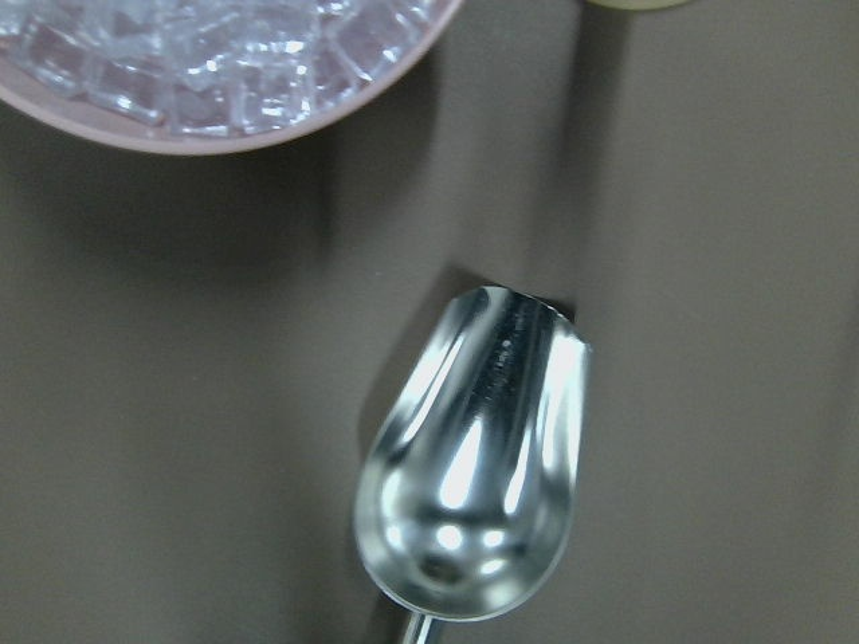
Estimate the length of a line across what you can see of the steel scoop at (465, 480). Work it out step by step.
Physical size ≈ 14.9 cm
Opposite edges: (451, 620), (487, 286)
Apparent size = √((487 − 451)² + (620 − 286)²) = 336 px
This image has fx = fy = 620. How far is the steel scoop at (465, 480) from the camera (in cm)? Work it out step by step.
Depth = focal length × physical size / apparent size = 620 × 14.9 / 336 = 27.5 cm
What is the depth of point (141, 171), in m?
0.281
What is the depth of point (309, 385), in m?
0.300
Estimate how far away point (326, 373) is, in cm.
30.0
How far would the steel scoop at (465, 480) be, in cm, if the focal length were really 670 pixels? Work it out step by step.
Depth = focal length × physical size / apparent size = 670 × 14.9 / 336 = 29.7 cm
